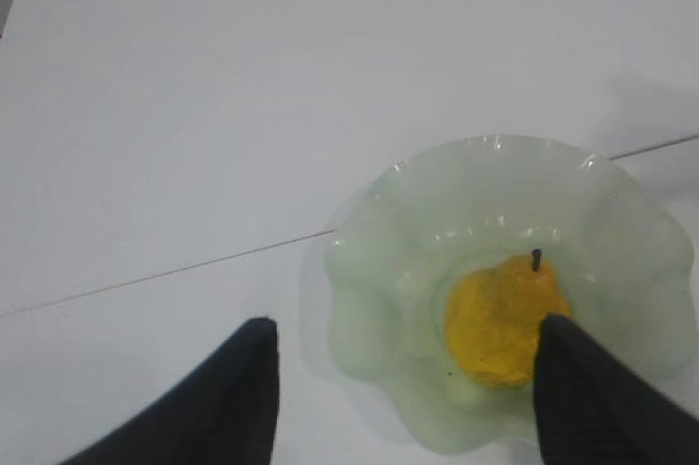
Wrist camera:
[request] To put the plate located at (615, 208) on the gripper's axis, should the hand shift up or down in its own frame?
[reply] down
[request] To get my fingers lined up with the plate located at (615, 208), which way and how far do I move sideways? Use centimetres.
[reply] 13.8 centimeters to the right
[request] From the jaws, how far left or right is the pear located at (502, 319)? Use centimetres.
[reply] 5.5 centimeters to the right
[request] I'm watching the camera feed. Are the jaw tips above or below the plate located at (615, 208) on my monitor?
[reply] below
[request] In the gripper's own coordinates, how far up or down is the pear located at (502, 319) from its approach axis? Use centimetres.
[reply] 10.3 centimeters down
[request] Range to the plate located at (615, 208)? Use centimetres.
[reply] 39.0 centimeters
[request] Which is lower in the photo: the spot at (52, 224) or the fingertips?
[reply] the fingertips
